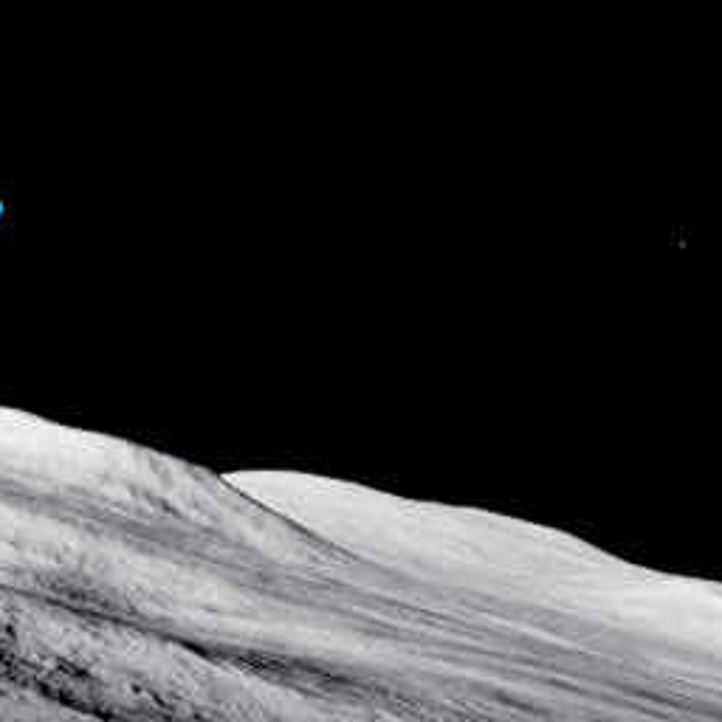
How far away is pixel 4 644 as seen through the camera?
37.6 meters

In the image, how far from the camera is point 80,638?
44073 millimetres

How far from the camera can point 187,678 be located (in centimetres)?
4235

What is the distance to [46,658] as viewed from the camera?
37.4 m

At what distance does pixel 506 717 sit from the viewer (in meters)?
60.0

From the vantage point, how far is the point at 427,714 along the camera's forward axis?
5207 centimetres

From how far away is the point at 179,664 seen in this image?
45.3 meters
